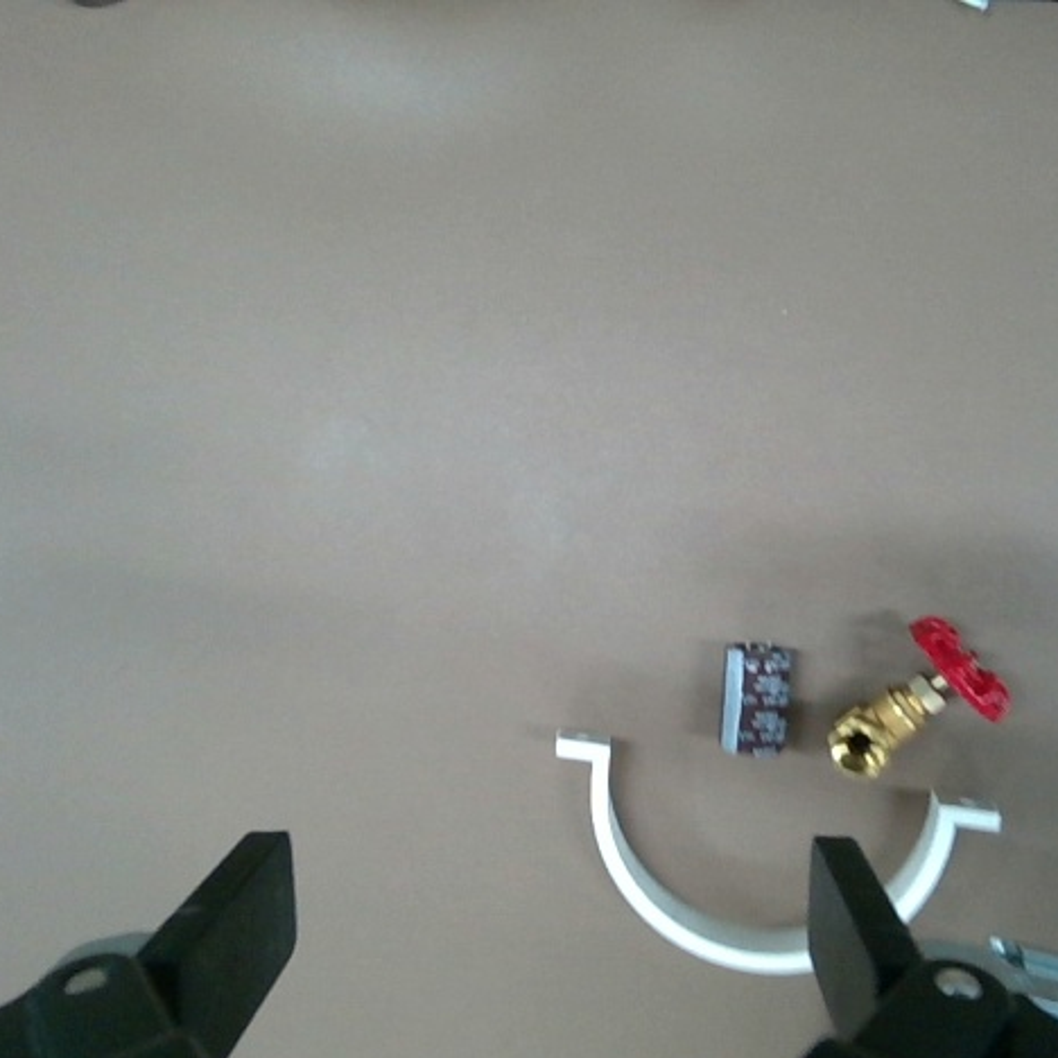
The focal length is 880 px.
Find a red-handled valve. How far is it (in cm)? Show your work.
Position in the image: (873, 729)
Edges: (835, 725), (978, 661)
Size in pixels = sqrt((978 - 835)^2 + (725 - 661)^2) = 157 px
Physical size ≈ 6.4 cm
Distance = focal length * physical size / size in pixels = 880 * 6.4 / 157 = 35.9 cm
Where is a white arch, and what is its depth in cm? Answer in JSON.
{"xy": [767, 950], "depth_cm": 39.9}
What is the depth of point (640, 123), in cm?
40.7
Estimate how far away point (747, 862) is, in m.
0.416
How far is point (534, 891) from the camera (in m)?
0.432
